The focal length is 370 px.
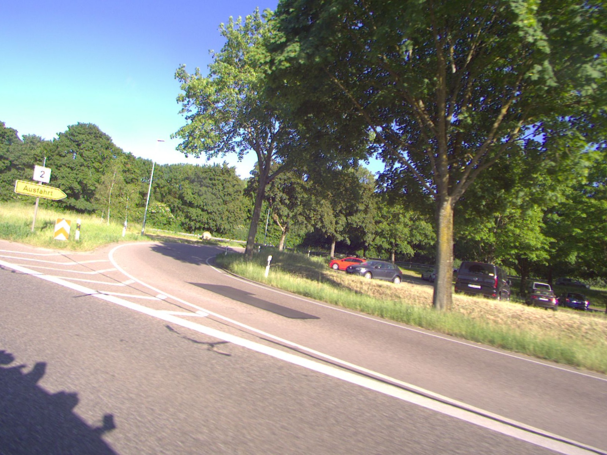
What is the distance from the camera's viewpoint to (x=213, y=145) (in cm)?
2045

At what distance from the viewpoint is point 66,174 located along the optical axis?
61.7 meters

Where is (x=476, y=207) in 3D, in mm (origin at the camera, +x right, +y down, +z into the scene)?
(7234, -782, 16042)

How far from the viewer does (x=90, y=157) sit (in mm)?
63218

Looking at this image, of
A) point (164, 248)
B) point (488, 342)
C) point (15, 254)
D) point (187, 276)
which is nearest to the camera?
point (488, 342)

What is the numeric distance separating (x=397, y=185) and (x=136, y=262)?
1084cm

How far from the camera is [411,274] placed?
175 ft

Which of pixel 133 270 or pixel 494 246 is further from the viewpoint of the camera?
pixel 494 246

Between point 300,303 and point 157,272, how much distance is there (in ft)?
17.3

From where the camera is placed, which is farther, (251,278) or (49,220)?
(49,220)

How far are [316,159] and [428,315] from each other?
36.8ft

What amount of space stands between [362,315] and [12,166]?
77670 mm

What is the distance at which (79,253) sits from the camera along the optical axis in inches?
518

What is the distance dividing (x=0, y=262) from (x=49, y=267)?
106cm

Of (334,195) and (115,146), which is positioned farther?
(115,146)

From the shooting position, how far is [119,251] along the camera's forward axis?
1768cm

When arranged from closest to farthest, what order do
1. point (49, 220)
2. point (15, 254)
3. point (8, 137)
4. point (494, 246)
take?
point (15, 254)
point (49, 220)
point (494, 246)
point (8, 137)

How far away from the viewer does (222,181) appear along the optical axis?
246 feet

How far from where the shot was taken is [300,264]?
22.5 meters

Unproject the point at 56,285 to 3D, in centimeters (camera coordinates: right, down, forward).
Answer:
(-500, 113, 735)

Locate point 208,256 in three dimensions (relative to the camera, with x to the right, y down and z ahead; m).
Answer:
(-7.58, 2.21, 29.50)

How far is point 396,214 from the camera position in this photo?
56.5 m

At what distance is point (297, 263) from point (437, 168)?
11.8m
